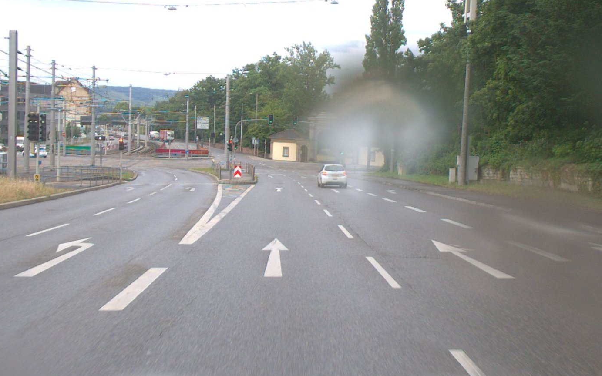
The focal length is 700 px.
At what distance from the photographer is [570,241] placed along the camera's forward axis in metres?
13.6

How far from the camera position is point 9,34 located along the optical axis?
3217 centimetres

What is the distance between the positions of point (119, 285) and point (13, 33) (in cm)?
2721

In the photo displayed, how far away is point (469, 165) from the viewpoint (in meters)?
43.3

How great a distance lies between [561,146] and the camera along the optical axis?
31.4 metres

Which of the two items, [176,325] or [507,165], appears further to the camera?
[507,165]

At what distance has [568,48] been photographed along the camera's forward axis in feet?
67.8

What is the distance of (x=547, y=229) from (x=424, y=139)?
58165 mm

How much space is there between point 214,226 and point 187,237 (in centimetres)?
253

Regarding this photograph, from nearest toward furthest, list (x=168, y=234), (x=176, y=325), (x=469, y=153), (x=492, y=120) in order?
(x=176, y=325)
(x=168, y=234)
(x=469, y=153)
(x=492, y=120)

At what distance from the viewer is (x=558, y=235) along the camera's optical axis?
15.2 metres

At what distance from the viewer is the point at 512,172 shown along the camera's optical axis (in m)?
38.0

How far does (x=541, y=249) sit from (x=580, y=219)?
244 inches

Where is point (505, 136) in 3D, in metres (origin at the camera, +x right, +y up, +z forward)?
(12.90, 3.10, 44.25)

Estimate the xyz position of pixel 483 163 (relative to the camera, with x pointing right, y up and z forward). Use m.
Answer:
(11.25, 1.44, 43.13)

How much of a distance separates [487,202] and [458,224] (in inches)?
396

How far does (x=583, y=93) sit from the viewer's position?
71.3 ft

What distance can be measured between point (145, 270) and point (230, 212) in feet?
34.8

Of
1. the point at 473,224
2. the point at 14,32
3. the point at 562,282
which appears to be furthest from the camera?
the point at 14,32

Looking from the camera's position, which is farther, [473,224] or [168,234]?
[473,224]

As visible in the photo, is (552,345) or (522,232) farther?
(522,232)

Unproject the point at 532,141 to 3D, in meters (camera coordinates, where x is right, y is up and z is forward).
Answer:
(13.01, 2.51, 39.34)

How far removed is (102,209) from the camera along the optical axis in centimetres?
2124
